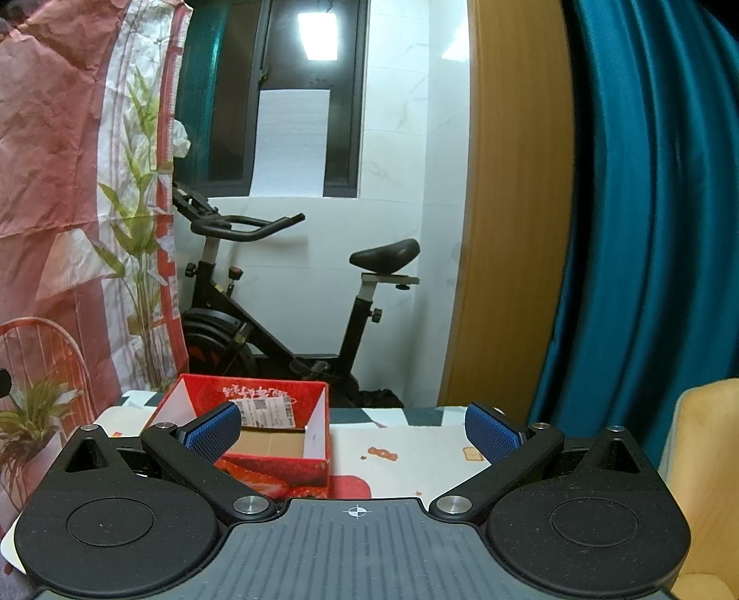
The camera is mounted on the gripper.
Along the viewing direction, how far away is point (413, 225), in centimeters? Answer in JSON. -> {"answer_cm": 137.0}
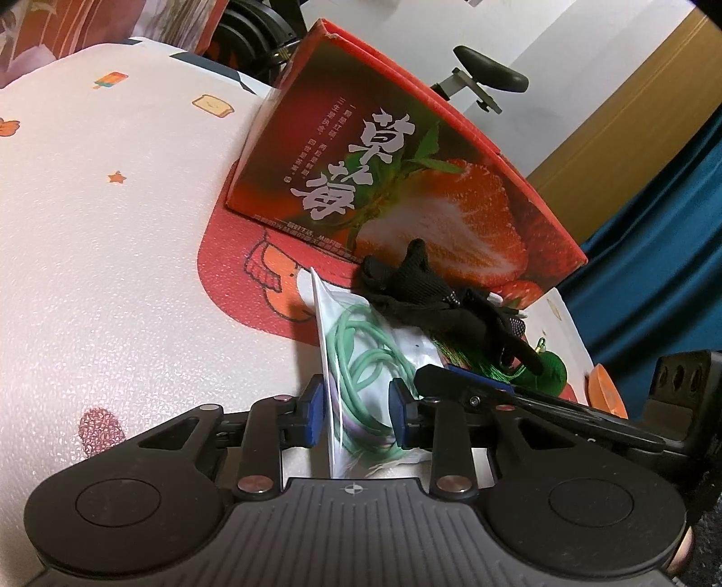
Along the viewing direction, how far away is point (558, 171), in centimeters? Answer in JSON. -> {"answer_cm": 67.9}
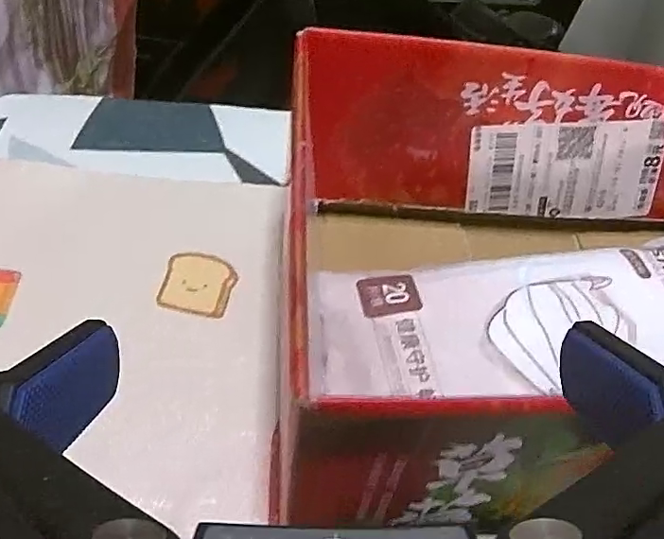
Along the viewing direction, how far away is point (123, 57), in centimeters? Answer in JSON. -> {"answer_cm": 77.7}
